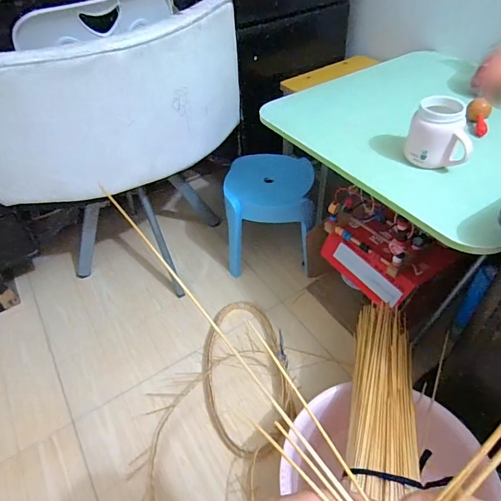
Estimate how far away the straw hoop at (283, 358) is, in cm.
89.8
